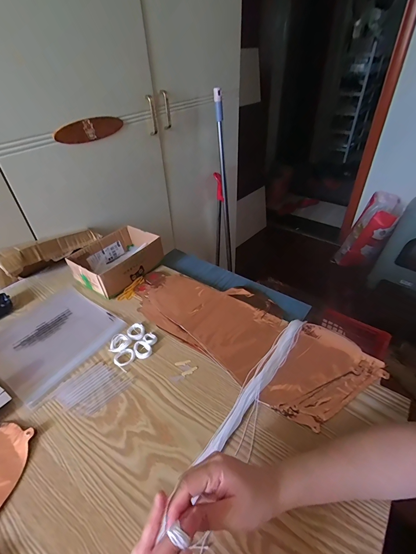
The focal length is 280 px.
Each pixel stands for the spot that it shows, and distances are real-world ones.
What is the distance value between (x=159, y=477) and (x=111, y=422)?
104mm

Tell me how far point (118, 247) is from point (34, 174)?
25.5cm

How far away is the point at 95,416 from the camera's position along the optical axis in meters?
0.414

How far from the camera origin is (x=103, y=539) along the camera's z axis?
0.310 meters

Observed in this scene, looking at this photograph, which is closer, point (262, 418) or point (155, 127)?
point (262, 418)

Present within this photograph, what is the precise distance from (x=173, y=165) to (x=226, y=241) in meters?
0.430

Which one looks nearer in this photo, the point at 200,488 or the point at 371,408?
the point at 200,488

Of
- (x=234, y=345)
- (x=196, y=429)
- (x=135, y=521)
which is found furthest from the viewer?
(x=234, y=345)

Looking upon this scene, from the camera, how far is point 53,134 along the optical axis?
25.43 inches

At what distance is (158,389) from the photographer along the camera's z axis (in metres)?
0.445

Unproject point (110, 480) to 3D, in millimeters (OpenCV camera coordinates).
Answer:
(-124, 259, 352)

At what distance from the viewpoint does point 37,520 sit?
32.4cm

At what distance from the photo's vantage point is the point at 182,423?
1.325ft

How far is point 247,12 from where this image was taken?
2028 mm

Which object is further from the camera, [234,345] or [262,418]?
[234,345]

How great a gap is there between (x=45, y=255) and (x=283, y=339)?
58.5 centimetres

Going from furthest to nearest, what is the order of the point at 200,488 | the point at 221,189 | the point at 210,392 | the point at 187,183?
the point at 187,183 > the point at 221,189 > the point at 210,392 > the point at 200,488

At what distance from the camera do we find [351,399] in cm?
42.4

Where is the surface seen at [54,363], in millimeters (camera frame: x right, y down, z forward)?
(-272, 154, 490)

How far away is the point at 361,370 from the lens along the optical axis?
1.516 ft

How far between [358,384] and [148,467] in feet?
1.107

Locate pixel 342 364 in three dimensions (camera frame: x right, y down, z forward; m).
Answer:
(0.229, 0.148, 0.470)

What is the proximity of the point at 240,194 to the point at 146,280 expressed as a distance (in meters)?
2.038
